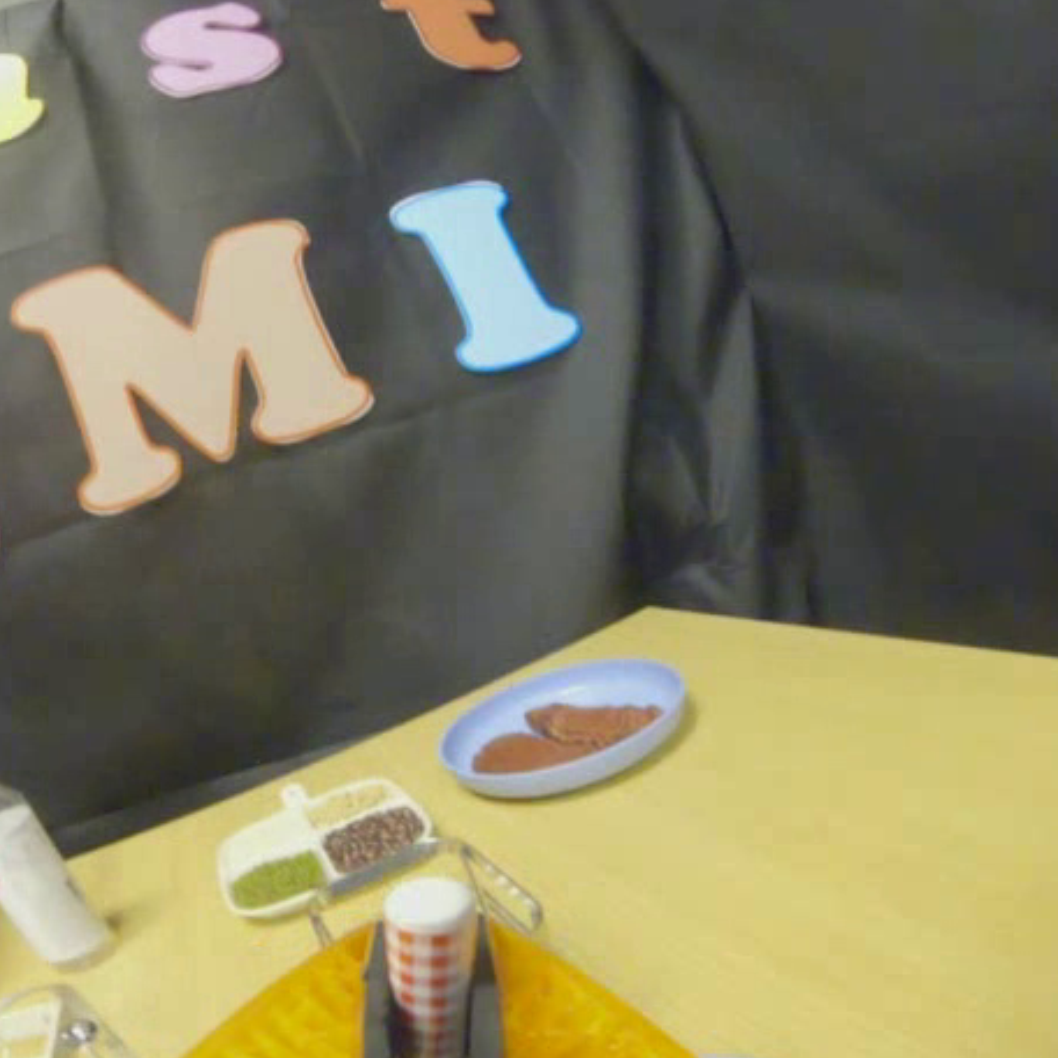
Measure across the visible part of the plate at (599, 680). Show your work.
Physical span ~ 20.8 cm
Edge pixels: (441, 760), (684, 700)
Span in the image = sqrt((684 - 441)**2 + (760 - 700)**2) = 250 px
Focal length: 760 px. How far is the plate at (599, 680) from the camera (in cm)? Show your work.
Distance from the camera = focal length * physical span / span in the image = 760 * 20.8 / 250 = 63.2 cm
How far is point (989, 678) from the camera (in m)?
0.41
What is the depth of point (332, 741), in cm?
91.0
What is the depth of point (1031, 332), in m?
0.64
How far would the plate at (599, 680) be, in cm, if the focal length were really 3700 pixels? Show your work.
Distance from the camera = focal length * physical span / span in the image = 3700 * 20.8 / 250 = 307.8 cm
